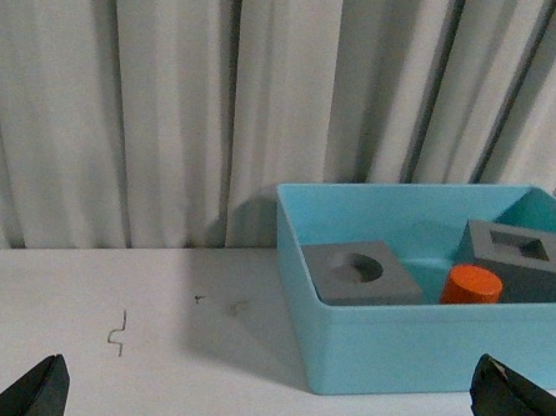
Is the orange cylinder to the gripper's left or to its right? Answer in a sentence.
The lateral correction needed for the orange cylinder is to the right.
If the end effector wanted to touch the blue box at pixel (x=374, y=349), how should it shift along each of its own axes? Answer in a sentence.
Shift 0.120 metres to the right, 0.197 metres down and 0.233 metres forward.
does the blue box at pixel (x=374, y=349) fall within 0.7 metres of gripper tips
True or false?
true
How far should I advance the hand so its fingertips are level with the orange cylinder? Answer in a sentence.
Projected onto the approach axis, the distance from the fingertips to the orange cylinder comes to 0.293 metres.
